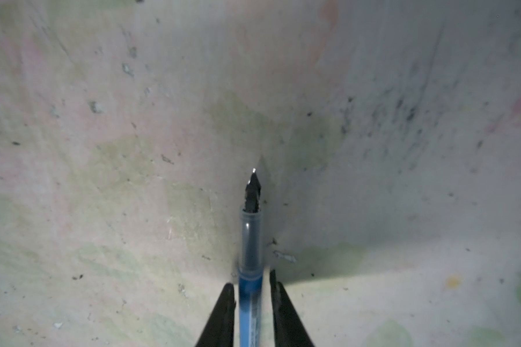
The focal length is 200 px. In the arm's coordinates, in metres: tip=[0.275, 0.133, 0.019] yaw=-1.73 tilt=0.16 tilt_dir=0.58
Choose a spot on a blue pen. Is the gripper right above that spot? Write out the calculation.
Blue pen: at (250, 240)
Going straight down, the gripper lands at: (248, 293)
Error right in the image ~ 0.001 m
Error up in the image ~ 0.025 m
Image right, in the arm's axes = (cos(yaw), sin(yaw)) = (cos(-1.73), sin(-1.73)) = (-0.159, -0.987)
Image up, in the arm's axes = (-sin(yaw), cos(yaw)) = (0.987, -0.159)
Move = error right * image right + error up * image up = 0.001 * (-0.159, -0.987) + 0.025 * (0.987, -0.159) = (0.025, -0.005) m
Target = tip + move = (0.275, 0.133) + (0.025, -0.005) = (0.300, 0.128) m
Distance to move = sqrt(0.025**2 + (-0.005)**2) = 0.025 m
Lined up (within 0.02 m)? 0.025 >= 0.02, so no
